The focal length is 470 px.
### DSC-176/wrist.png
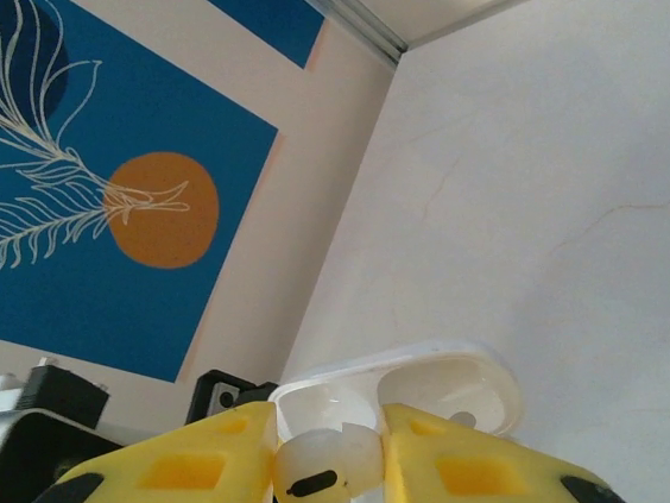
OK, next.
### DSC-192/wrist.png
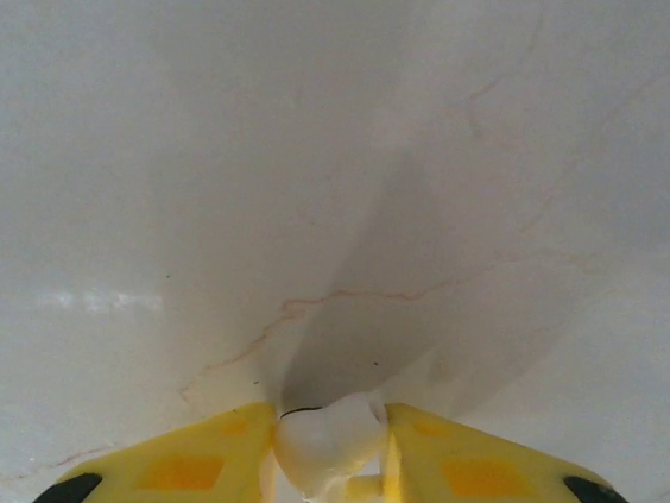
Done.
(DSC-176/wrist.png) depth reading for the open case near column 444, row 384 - 0.098 m
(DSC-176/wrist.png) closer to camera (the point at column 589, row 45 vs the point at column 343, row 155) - the point at column 589, row 45
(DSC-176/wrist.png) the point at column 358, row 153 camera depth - 0.822 m
